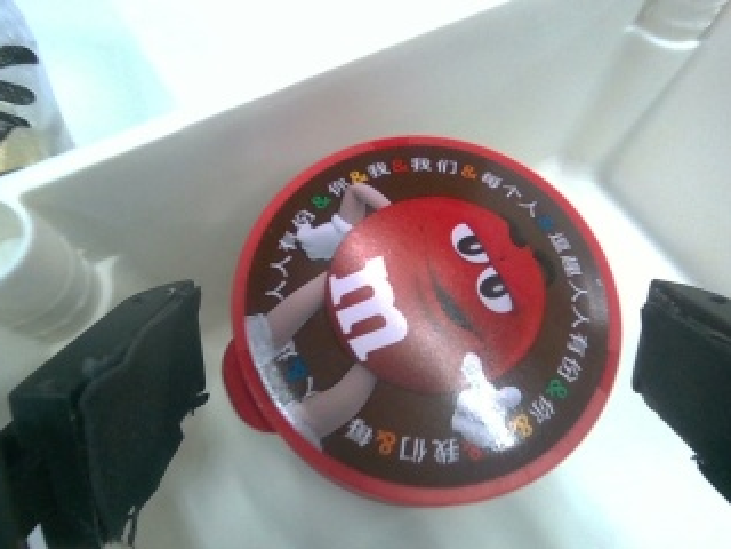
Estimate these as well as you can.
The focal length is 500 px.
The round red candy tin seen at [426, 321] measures 0.062 m across.
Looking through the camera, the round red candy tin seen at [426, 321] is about 0.077 m away.
